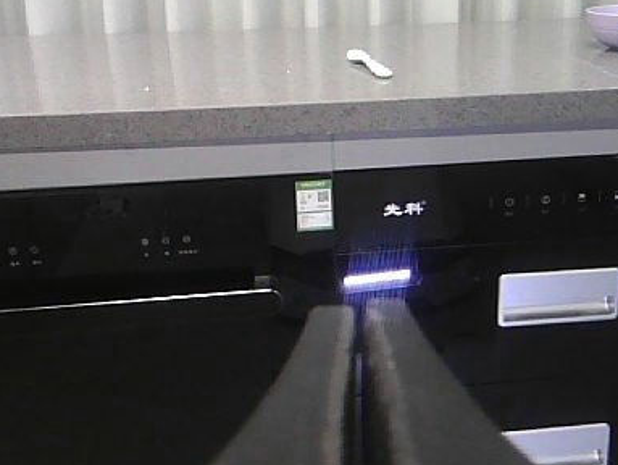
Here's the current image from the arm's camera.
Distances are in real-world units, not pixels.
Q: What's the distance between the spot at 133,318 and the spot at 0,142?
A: Close to 25.5 cm.
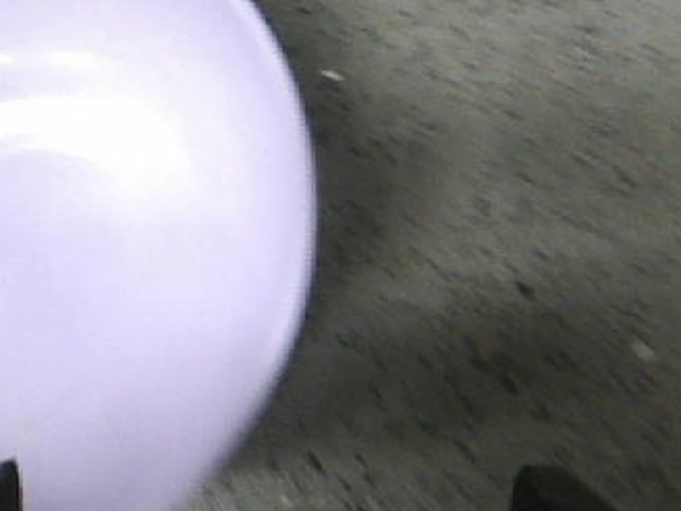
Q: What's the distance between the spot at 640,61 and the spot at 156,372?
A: Close to 13.0 cm.
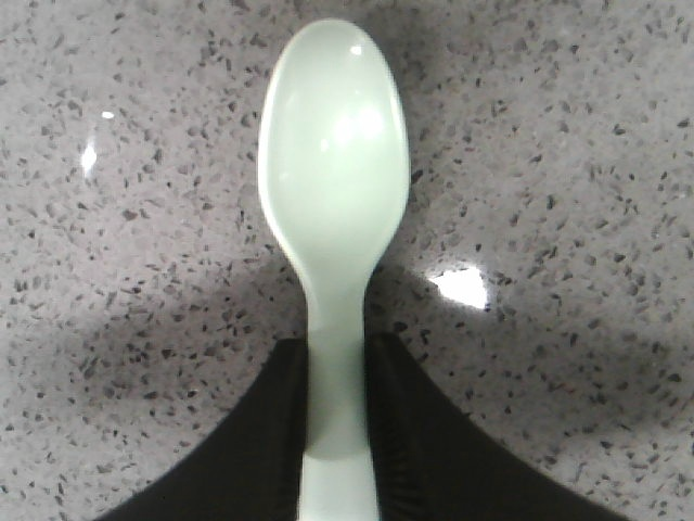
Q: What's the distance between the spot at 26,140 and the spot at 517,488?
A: Close to 12.8 cm.
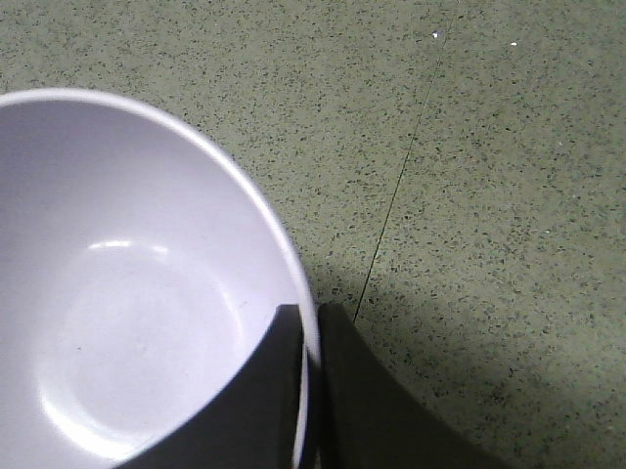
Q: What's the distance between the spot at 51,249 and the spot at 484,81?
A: Close to 31.4 cm.
